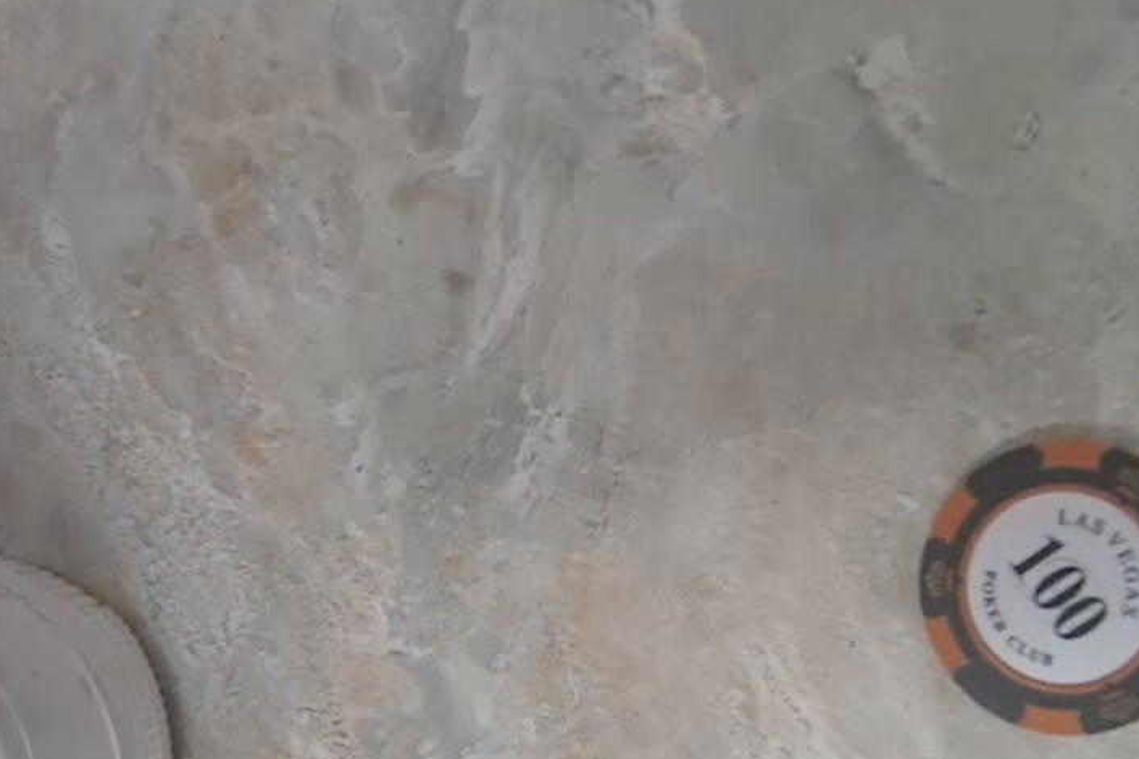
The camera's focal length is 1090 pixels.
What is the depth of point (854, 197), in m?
0.166
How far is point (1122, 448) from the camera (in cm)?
15.3
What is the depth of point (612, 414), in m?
0.185
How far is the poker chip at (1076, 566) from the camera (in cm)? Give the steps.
Real size ≈ 4.1 cm
Opposite edges: (1011, 723), (1126, 449)
Size in pixels = √((1126 − 1011)² + (723 − 449)²) = 297 px
Distance from the camera = focal length × real size ÷ size in pixels = 1090 × 4.1 ÷ 297 = 15.0 cm
